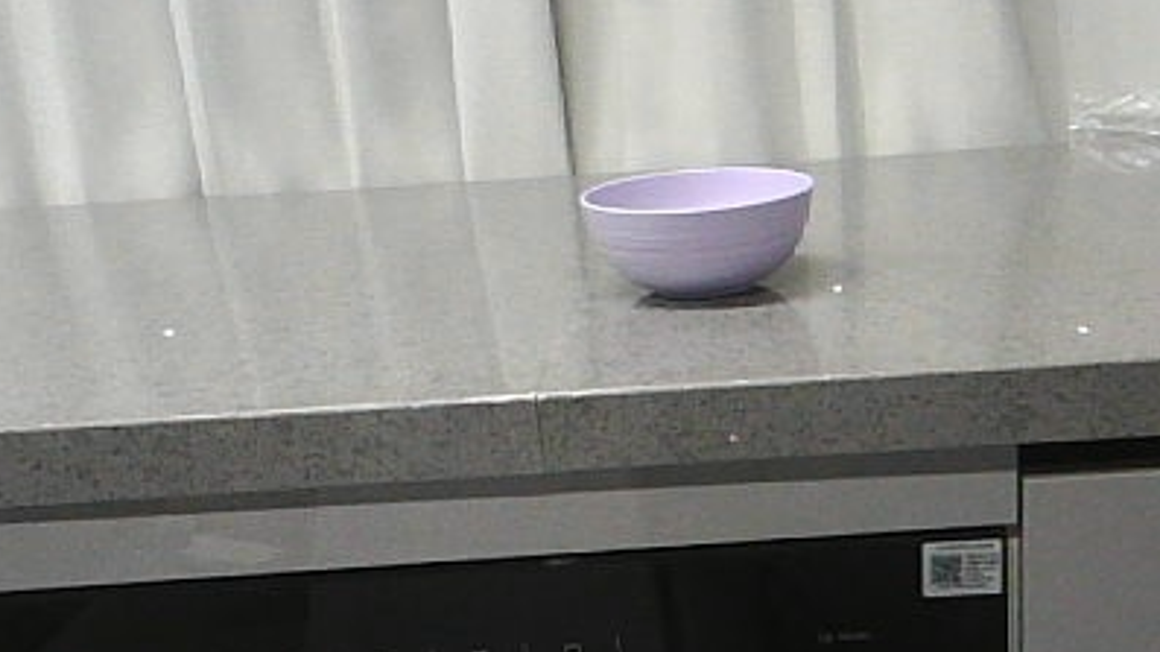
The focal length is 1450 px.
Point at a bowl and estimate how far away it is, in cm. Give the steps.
Position in the image: (705, 232)
Opposite edges: (591, 232), (802, 232)
Size in pixels = 802 - 591 = 211 px
True size ≈ 11.6 cm
Distance from the camera = focal length · true size / size in pixels = 1450 · 11.6 / 211 = 79.7 cm
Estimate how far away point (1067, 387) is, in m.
0.673
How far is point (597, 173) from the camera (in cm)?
128.3
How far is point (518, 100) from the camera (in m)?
1.262
